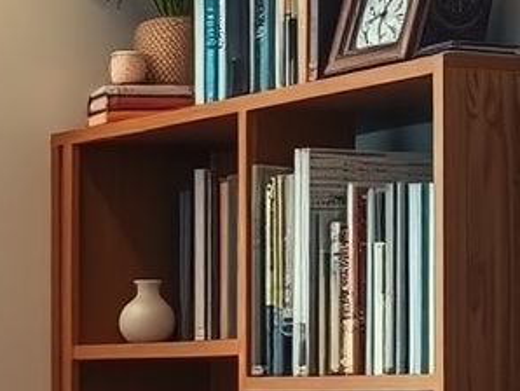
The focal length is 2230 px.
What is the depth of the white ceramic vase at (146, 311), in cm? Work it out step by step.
Opposite edges: (146, 278), (146, 344)
Real size: about 13.5 cm
Apparent size = 344 - 278 = 66 px
Depth = focal length * real size / apparent size = 2230 * 13.5 / 66 = 456.1 cm
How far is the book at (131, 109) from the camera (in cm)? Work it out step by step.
Opposite edges: (87, 115), (190, 94)
Real size: about 21.7 cm
Apparent size = sqrt((190 - 87)^2 + (115 - 94)^2) = 105 px
Depth = focal length * real size / apparent size = 2230 * 21.7 / 105 = 460.9 cm
